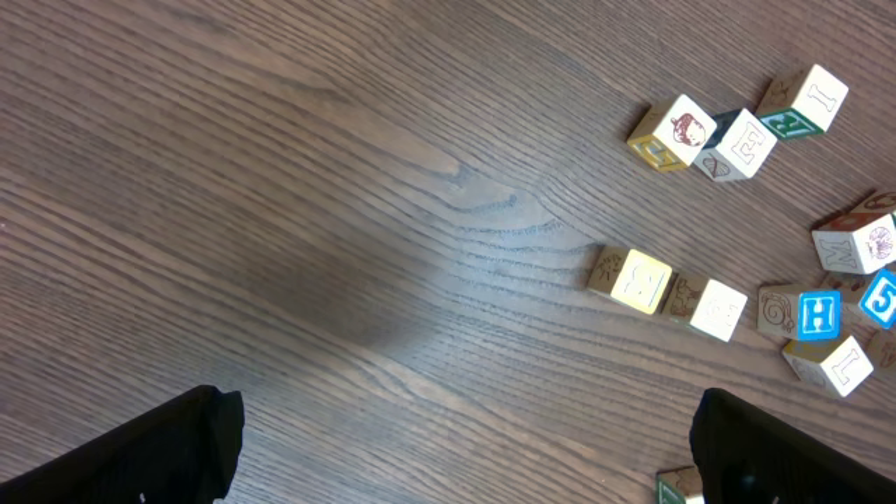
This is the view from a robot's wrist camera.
<question>Robot self-check: advance 8 cm in gripper direction; still short of the yellow cube at pixel (630,277)? Answer yes or no.</question>
<answer>Yes</answer>
<question>How far must I translate sideways so my jaws align with the yellow cube at pixel (630,277)?</question>
<answer>10.4 cm right to line up with the yellow cube at pixel (630,277).</answer>
